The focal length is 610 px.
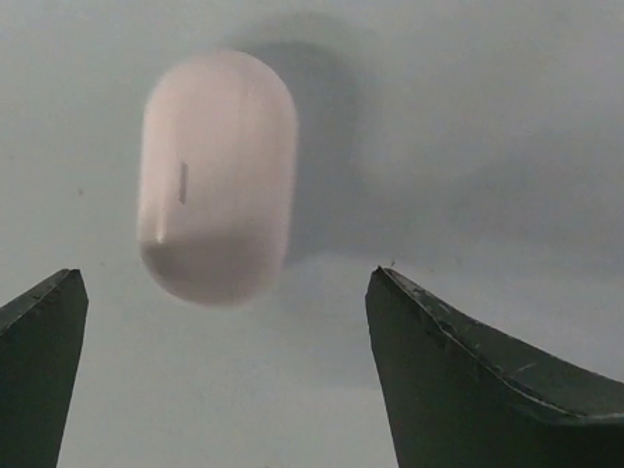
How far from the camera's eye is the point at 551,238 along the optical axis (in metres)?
0.18

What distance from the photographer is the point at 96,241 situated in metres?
0.17

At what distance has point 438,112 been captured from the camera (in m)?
0.17

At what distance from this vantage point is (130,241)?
17.0 centimetres

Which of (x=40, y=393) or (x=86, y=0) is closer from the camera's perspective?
(x=40, y=393)

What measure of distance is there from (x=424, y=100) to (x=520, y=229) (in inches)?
1.79

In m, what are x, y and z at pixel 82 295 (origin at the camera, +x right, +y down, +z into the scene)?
(-0.056, 0.015, 0.142)

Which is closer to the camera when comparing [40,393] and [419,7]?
[40,393]

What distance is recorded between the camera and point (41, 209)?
166mm

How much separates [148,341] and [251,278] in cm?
4.3

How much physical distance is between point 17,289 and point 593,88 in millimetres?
173

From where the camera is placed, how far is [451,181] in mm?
176

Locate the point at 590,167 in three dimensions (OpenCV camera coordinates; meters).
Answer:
(0.076, -0.019, 0.180)

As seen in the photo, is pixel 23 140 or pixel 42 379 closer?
pixel 42 379

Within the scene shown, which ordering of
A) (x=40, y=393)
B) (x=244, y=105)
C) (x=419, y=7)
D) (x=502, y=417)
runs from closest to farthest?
1. (x=502, y=417)
2. (x=40, y=393)
3. (x=244, y=105)
4. (x=419, y=7)

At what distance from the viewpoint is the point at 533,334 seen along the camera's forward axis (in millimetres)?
186

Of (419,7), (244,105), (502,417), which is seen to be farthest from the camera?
(419,7)

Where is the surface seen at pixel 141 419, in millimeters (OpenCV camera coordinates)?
(-52, 56, 179)

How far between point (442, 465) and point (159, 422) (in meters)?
0.10

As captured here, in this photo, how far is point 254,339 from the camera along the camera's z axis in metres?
0.18

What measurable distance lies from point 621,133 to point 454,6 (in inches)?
2.30

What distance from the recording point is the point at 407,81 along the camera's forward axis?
0.17 m

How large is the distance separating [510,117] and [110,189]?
11.4 cm
